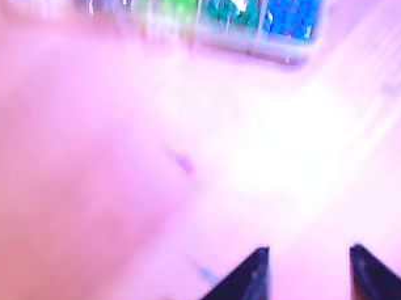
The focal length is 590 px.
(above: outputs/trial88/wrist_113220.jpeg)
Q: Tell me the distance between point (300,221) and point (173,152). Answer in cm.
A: The straight-line distance between point (300,221) and point (173,152) is 5.8 cm.
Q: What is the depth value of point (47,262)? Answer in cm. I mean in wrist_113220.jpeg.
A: Point (47,262) sits 22.8 cm from the camera.
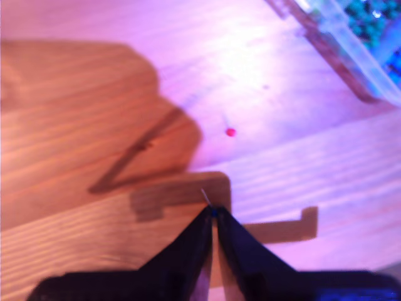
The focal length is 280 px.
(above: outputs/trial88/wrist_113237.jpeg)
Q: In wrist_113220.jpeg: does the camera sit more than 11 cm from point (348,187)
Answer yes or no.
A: Yes
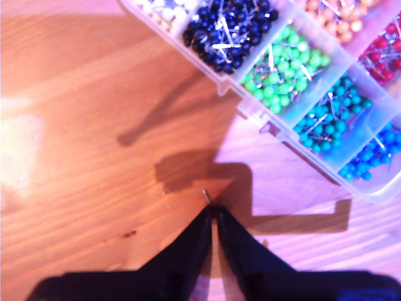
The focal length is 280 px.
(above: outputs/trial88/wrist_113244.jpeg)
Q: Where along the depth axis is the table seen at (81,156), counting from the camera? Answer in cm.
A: The camera depth at the table seen at (81,156) is 12.1 cm.
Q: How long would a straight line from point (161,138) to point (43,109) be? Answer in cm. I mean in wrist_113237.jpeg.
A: The segment joining point (161,138) and point (43,109) has a length of 4.7 cm.
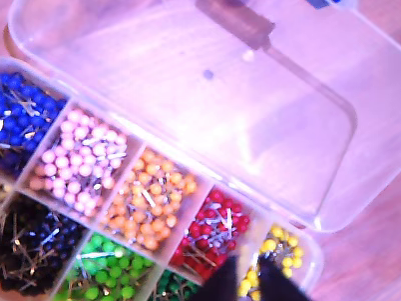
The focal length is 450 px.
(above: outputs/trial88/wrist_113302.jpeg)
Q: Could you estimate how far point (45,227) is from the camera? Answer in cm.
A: Judging by eye, point (45,227) is 14.5 cm from the camera.
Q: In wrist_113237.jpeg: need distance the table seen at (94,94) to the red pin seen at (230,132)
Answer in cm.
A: The Euclidean distance from the table seen at (94,94) to the red pin seen at (230,132) measures 5.7 cm.
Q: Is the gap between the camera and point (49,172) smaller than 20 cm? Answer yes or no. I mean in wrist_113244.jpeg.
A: Yes
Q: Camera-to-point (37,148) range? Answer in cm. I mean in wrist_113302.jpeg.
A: Point (37,148) sits 14.4 cm from the camera.
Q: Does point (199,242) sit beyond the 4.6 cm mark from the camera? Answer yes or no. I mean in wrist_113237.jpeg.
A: Yes
